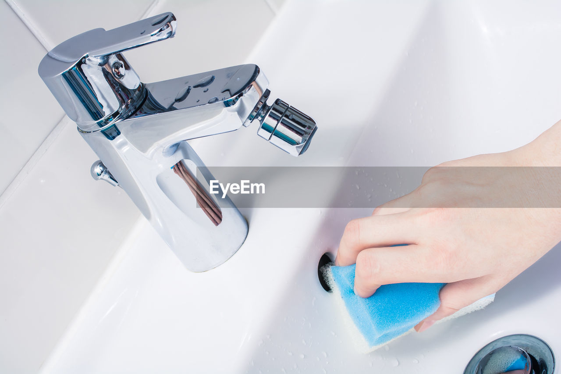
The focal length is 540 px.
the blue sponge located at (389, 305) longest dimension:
9.8 cm
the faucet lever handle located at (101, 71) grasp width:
4.6 cm
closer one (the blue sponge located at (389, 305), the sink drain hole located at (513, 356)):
The blue sponge
